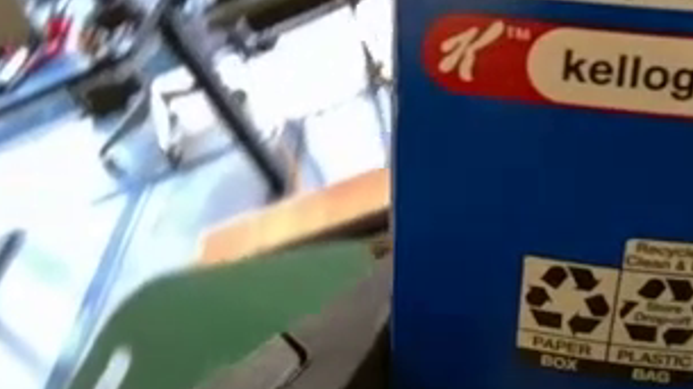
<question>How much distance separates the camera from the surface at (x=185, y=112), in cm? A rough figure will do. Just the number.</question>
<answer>354</answer>
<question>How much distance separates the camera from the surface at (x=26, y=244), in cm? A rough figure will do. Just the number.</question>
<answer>335</answer>
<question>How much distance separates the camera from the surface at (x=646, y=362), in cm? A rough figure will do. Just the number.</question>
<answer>7</answer>
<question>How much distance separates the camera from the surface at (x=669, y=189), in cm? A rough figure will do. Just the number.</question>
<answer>6</answer>
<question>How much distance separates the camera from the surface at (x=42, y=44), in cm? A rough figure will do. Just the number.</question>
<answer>225</answer>
